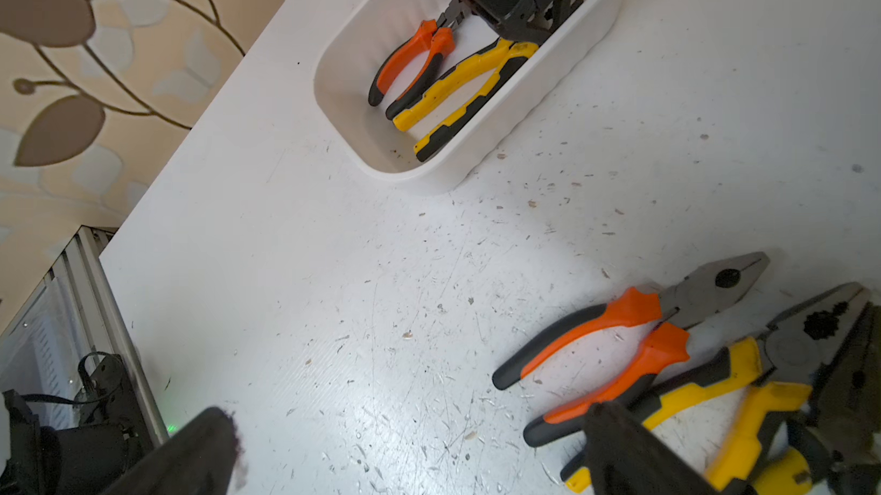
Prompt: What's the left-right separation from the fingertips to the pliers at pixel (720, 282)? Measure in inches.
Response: right 7.0 inches

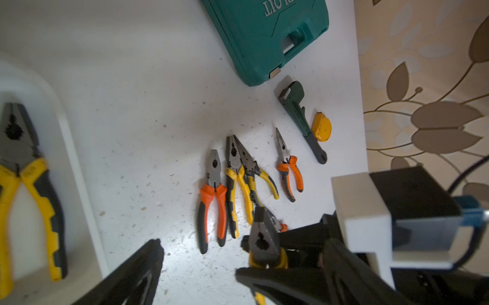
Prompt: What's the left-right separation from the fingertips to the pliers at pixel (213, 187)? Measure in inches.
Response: left 1.9 inches

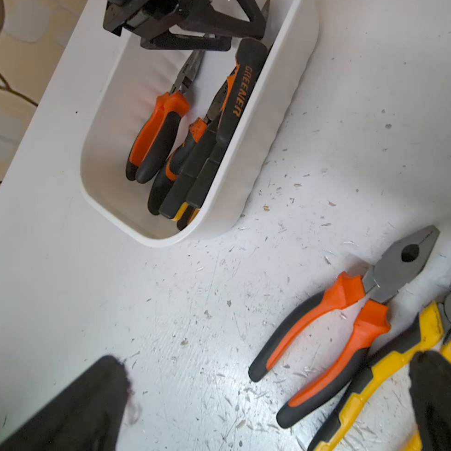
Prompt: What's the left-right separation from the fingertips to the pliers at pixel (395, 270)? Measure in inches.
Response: right 3.3 inches

